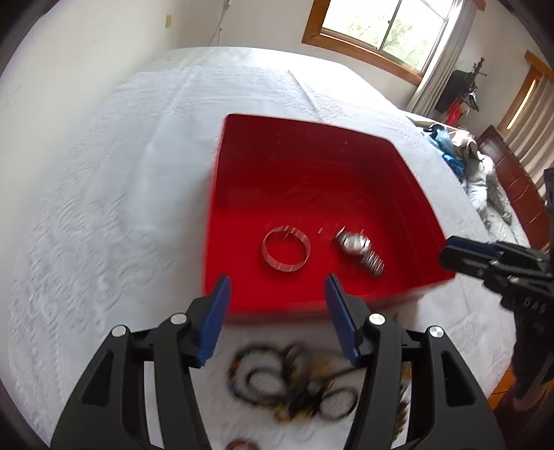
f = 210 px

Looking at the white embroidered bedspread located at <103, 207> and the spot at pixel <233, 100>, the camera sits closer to the white embroidered bedspread located at <103, 207>.
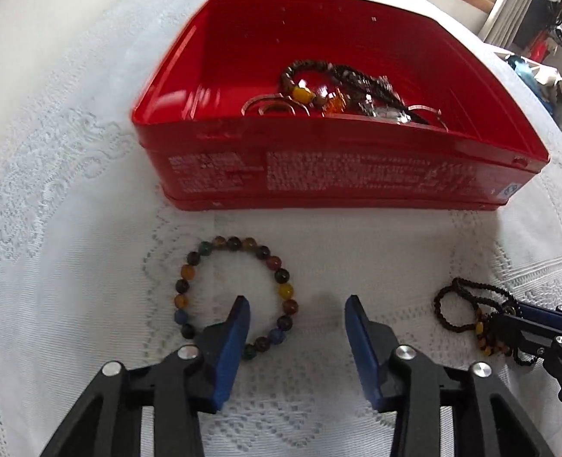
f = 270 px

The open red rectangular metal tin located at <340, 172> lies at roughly 12.3 centimetres from the camera.
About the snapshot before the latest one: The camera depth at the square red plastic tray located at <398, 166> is 26.6 centimetres.
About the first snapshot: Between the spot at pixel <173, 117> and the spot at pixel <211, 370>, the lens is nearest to the spot at pixel <211, 370>.
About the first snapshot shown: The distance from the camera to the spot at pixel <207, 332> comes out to 7.5 centimetres.
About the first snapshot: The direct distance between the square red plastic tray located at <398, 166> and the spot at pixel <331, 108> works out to 27.9 centimetres.
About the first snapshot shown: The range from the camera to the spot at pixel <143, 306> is 16.4 centimetres.
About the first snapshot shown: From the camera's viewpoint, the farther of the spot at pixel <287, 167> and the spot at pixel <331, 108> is the spot at pixel <331, 108>.
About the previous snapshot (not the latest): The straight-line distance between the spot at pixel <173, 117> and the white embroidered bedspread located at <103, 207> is 21.8 centimetres.
